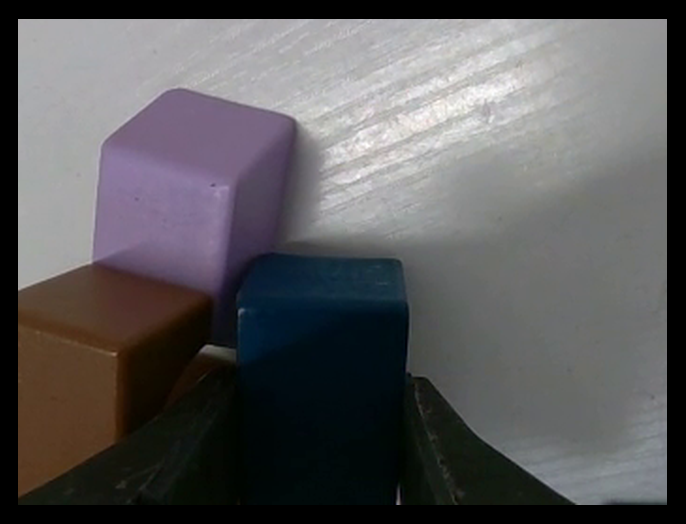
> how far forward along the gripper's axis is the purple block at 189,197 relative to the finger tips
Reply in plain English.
0.020 m along the approach axis.
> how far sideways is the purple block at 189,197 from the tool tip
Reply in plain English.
Close to 0.024 m to the left.
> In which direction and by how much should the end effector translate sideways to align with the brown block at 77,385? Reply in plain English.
Just about 0.038 m to the left.
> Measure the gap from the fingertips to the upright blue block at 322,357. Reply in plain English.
The gap is 0.023 m.
